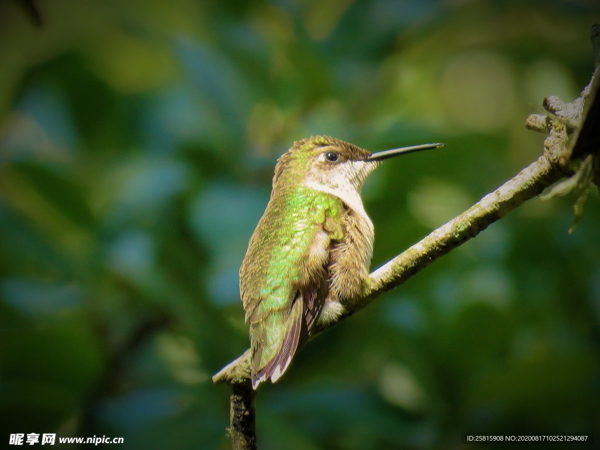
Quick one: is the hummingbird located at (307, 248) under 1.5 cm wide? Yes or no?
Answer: no
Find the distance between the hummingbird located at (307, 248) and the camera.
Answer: 194 mm
